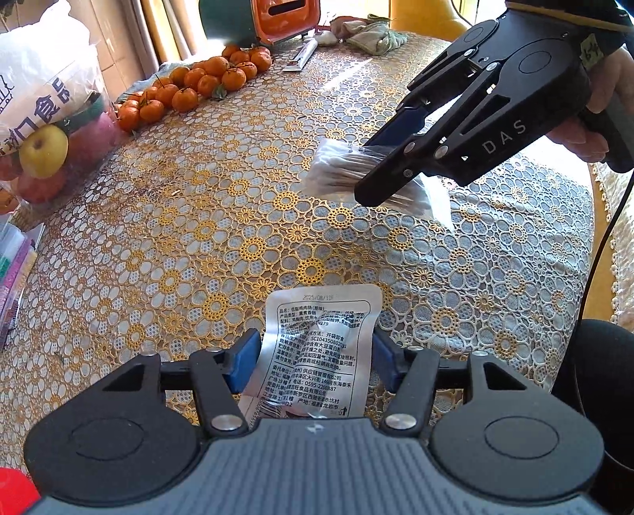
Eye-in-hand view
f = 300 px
(1) Need to know the nearer one: the spot at (x=272, y=454) or the silver foil food packet at (x=317, y=337). Tell me briefly.
Solution: The closer one is the spot at (x=272, y=454).
(2) Depth of the spot at (x=534, y=193) from the viewer? Tell me briefly.
Solution: Approximately 222 millimeters.
(3) From this vantage point, how far off is the spot at (x=273, y=224)? Tell me briefly.
Solution: About 220 millimeters.
(4) Estimate the camera's range to the table at (x=222, y=222). Tell me briefly.
Solution: Maybe 225 millimeters.
(5) Not the pixel distance, the real one: how far is the silver foil food packet at (x=317, y=337) from the table at (x=222, y=222)? Tell me briefly.
Solution: Estimated: 125 millimeters.
(6) How far is the spot at (x=382, y=166) from me, looking through this camera? Tell me briefly.
Solution: Maybe 151 millimeters.
(7) Report the point-to-point distance between the spot at (x=405, y=156) and the spot at (x=382, y=166). Tell me briefly.
Solution: I'd say 17 millimeters.
(8) What's the camera's distance to the spot at (x=434, y=343)? Tell me briefly.
Solution: Roughly 165 millimeters.
